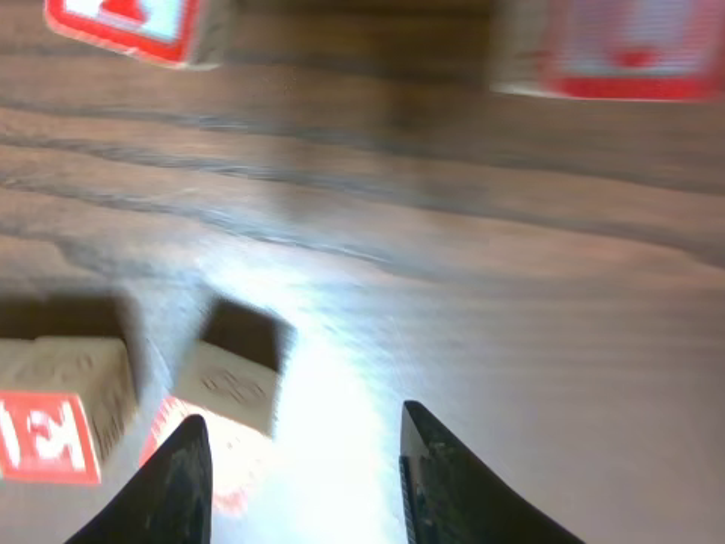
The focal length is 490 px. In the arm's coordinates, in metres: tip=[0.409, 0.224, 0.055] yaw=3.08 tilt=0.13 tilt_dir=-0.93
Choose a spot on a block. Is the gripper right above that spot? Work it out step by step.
Block: pixel (59, 401)
Going straight down, the gripper lands at: (307, 322)
Offset right in the picture: about -0.063 m
Offset up in the picture: about -0.012 m
Picture right, in the arm's axes = (cos(yaw), sin(yaw)) = (cos(3.08), sin(3.08)) = (-0.998, 0.062)
Picture up, in the arm's axes = (-sin(yaw), cos(yaw)) = (-0.062, -0.998)
Move = offset right * picture right + offset up * picture up = -0.063 * (-0.998, 0.062) + (-0.012) * (-0.062, -0.998) = (0.064, 0.008) m
Target = tip + move = (0.409, 0.224) + (0.064, 0.008) = (0.473, 0.232) m
Distance to move = sqrt(0.064^2 + 0.008^2) = 0.064 m
Lined up (within 0.02 m)? 0.064 >= 0.02, so no
